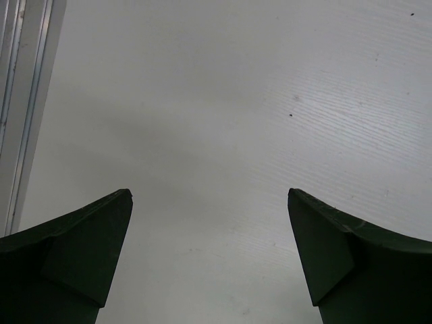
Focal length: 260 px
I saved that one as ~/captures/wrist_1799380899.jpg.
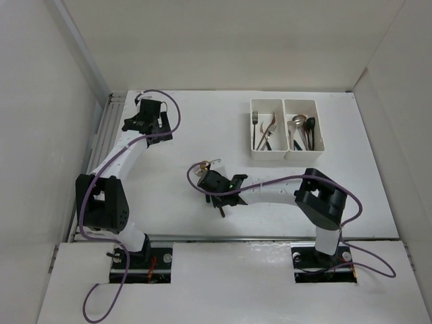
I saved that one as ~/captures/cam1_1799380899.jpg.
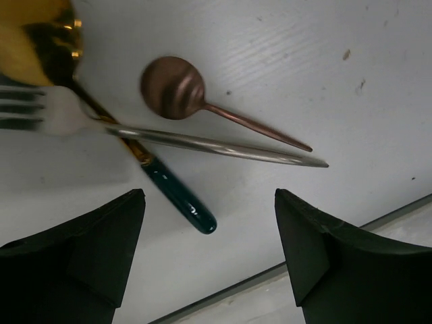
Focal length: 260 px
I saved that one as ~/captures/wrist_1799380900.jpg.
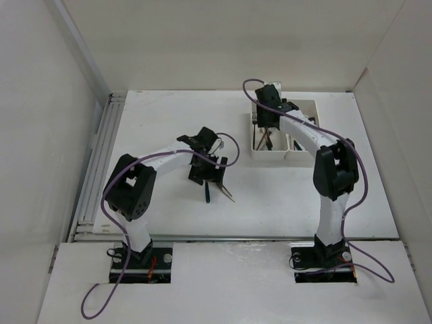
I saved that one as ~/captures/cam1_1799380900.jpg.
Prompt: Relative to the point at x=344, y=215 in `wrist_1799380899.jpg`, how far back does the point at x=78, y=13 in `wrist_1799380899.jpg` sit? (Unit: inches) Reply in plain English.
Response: 6.3 in farther.

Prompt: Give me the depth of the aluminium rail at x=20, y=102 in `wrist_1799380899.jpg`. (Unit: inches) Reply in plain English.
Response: 11.6 in, roughly.

